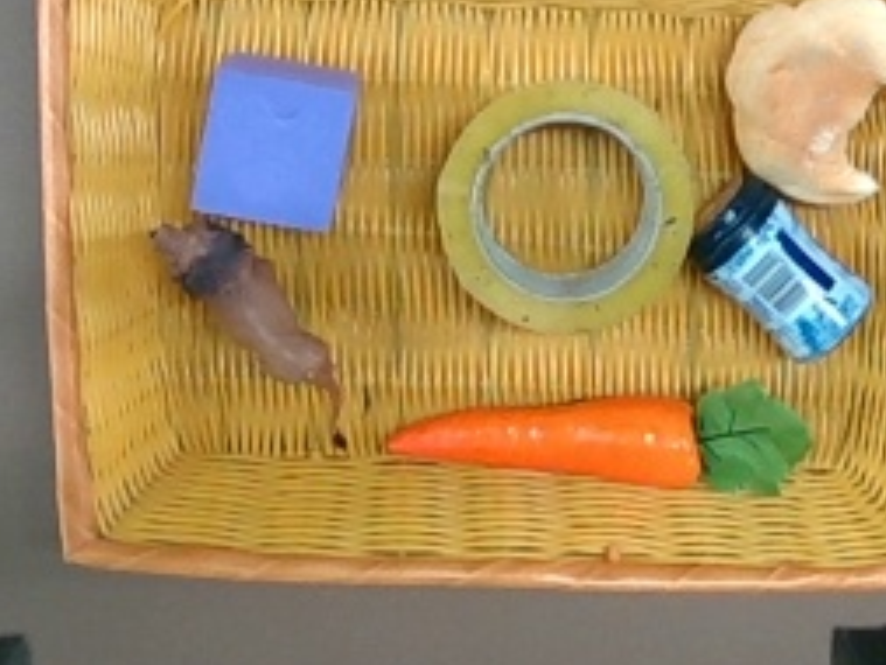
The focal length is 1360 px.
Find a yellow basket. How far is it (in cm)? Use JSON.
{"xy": [204, 467], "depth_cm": 62.6}
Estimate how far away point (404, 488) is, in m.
0.620
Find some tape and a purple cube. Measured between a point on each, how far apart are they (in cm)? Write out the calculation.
Tape: pixel (562, 302), depth ≈ 60.9 cm
Purple cube: pixel (281, 117), depth ≈ 56.7 cm
Difference in the image plane ≈ 14.4 cm
Depth difference = 60.9 − 56.7 = 4.2 cm
Distance = √(difference in the image plane² + depth difference²) = √(14.4² + 4.2²) = 15.0 cm
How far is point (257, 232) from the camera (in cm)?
63.0
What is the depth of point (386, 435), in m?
0.637
